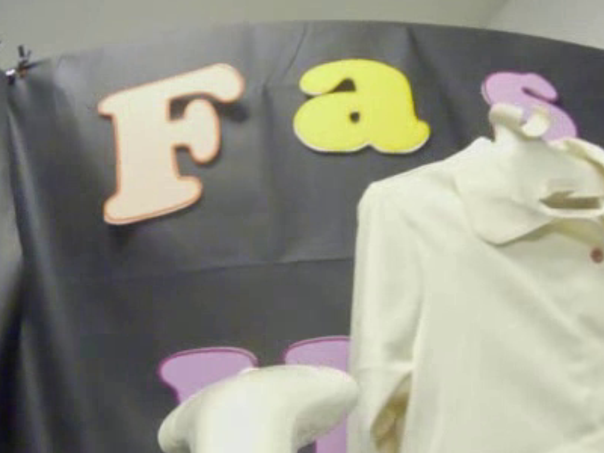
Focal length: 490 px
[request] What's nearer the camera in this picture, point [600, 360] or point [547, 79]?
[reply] point [600, 360]
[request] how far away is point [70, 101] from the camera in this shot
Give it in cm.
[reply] roughly 88.5 centimeters
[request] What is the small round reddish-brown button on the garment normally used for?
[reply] It is used to fasten the garment closed.
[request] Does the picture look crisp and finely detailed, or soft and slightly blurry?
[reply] Soft and slightly blurry
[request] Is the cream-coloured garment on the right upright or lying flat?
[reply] Upright
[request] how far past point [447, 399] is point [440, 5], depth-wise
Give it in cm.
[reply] roughly 210.3 centimeters
